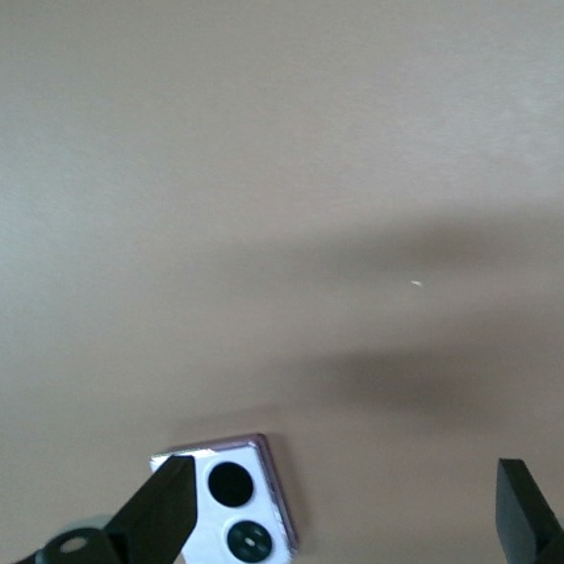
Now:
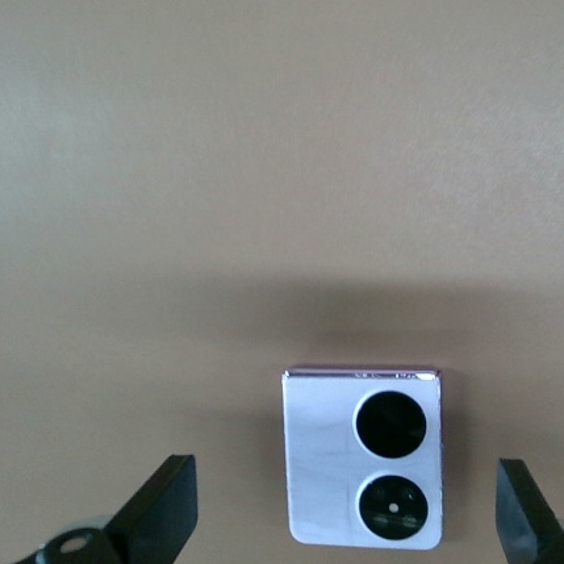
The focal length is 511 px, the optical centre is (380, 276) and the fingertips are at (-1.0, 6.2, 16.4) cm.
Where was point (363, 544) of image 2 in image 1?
out of view
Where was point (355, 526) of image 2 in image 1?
[229, 558]
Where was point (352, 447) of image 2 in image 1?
[210, 505]
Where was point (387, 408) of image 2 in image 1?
[225, 473]
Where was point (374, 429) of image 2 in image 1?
[220, 489]
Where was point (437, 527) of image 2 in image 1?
[284, 550]
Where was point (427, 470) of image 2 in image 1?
[264, 511]
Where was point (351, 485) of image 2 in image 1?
[217, 531]
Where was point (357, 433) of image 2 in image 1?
[210, 495]
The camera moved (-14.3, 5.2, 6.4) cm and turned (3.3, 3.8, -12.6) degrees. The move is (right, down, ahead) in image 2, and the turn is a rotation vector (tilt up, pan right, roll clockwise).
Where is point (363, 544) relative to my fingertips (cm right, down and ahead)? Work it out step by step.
In image 1: out of view, so can't triangulate
Depth by eye ≈ 23.9 cm
Right of the camera ≈ -0.8 cm
Down from the camera ≈ 12.7 cm
Offset = (right, down, depth) - fingertips = (-0.8, 12.7, 23.9) - (-1.0, 6.2, 16.4) = (0.2, 6.5, 7.5) cm
Is that point where the fingertips would close? no
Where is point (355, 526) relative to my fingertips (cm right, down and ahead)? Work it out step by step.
In image 1: (229, 558)
Lens distortion: small
With the camera's turn undone = (229, 558) rotated by (-3.3, -3.8, 12.6) degrees = (121, 559)
Shift in x = 121 - 355 = -234 px
Pixels from centre = 121 - 380 = -259 px
Depth = (focal length × move right - pixels from centre × move ahead) / shift = (511 × (-14.3) - (-259) × 6.4) / (-234) = (-7307.3 - (-1657.6)) / (-234) = -5649.7 / (-234) = 24.1 cm
Right of the camera = (x - centre x) × depth / focal length = (355 - 380) × 24.1 / 511 = -1.2 cm
Down from the camera = (y - centre y) × depth / focal length = (526 - 276) × 24.1 / 511 = 11.8 cm
Offset = (right, down, depth) - fingertips = (-1.2, 11.8, 24.1) - (-1.0, 6.2, 16.4) = (-0.2, 5.6, 7.7) cm
Is that point where the fingertips would close? no
